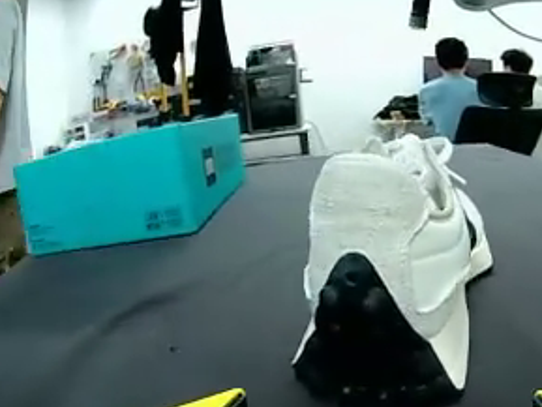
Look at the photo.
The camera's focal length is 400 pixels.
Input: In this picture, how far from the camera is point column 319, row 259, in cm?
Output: 16.7 centimetres
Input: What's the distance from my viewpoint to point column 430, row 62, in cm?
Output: 289.8 centimetres
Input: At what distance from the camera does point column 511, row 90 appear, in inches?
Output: 57.2 inches
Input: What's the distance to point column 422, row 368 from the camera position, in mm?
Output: 158 millimetres
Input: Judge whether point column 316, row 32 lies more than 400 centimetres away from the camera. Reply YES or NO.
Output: NO
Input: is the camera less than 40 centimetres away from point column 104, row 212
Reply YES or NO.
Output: NO
